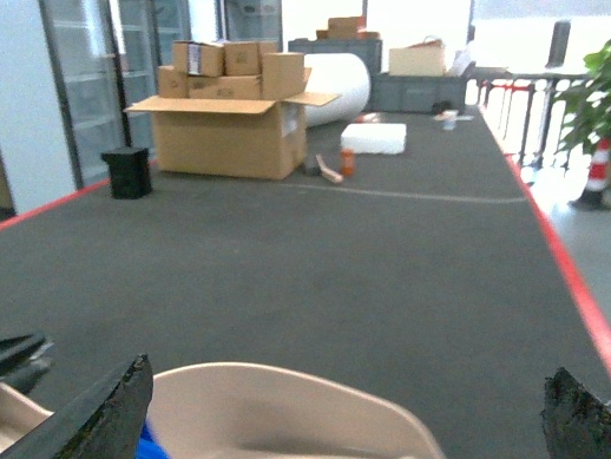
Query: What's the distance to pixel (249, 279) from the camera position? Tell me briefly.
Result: Seen from the camera, pixel (249, 279) lies at a depth of 88.7 cm.
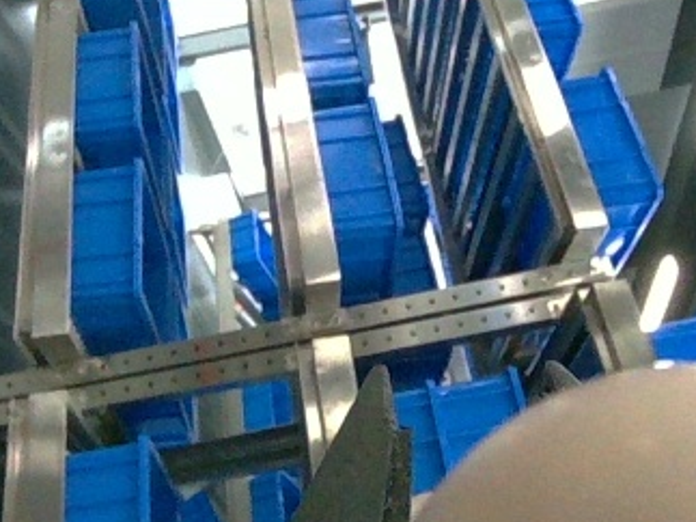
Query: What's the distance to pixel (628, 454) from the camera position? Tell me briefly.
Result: Seen from the camera, pixel (628, 454) lies at a depth of 7.4 cm.
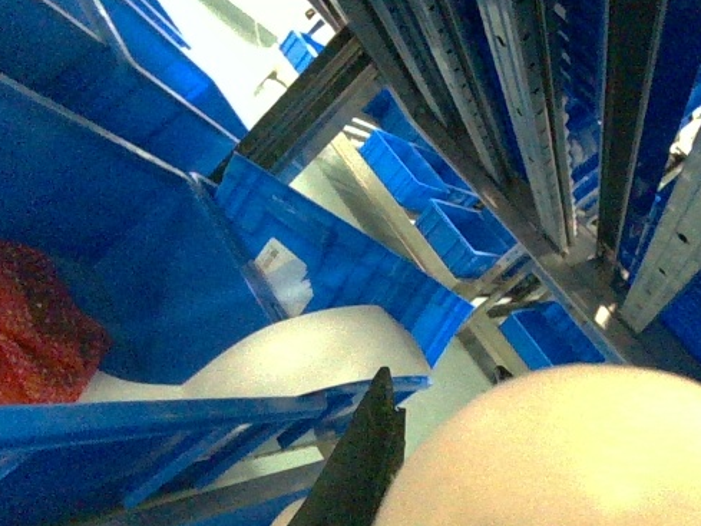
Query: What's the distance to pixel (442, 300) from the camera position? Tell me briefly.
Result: Seen from the camera, pixel (442, 300) lies at a depth of 78.6 cm.
